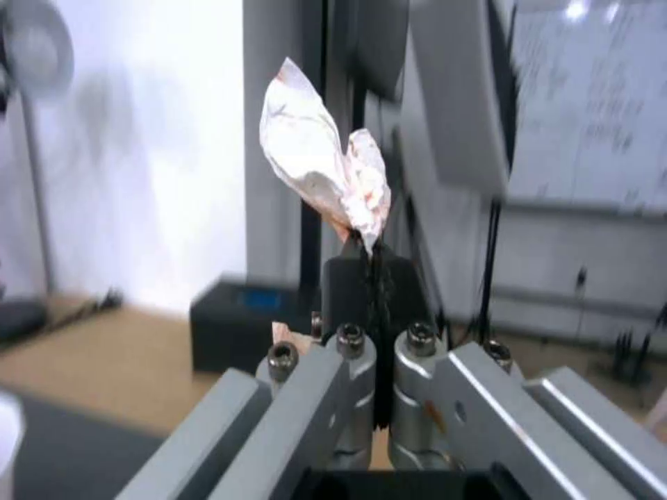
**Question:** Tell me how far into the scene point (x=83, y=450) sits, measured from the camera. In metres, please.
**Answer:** 0.420 metres

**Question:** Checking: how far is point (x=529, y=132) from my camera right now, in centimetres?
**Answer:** 238.5 centimetres

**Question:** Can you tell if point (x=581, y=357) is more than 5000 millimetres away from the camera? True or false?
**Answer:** false

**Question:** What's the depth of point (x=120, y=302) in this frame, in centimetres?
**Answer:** 77.3 centimetres

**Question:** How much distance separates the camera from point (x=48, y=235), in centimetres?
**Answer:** 81.8 centimetres

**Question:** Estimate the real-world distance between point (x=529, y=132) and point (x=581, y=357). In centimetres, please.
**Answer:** 130.9 centimetres

